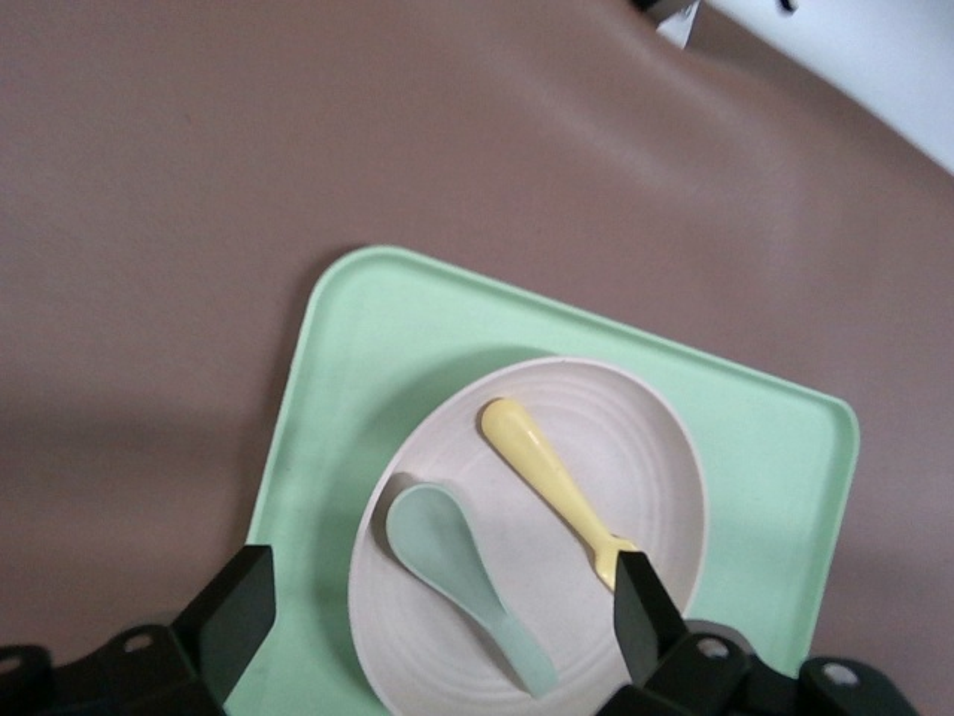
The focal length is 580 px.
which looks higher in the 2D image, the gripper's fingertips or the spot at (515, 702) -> the gripper's fingertips
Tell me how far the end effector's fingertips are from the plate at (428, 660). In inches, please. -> 4.7 inches
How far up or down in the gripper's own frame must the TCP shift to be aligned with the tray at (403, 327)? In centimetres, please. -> up 7.0 centimetres
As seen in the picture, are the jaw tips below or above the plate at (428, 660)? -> above
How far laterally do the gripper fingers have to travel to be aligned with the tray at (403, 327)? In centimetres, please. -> left 2.5 centimetres
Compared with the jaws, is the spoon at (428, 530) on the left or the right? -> left
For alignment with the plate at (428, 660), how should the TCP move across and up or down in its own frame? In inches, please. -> left 0.5 inches and down 3.1 inches
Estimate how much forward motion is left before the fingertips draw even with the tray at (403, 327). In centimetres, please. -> 9.9 centimetres
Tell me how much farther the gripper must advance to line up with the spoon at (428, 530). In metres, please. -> 0.083 metres
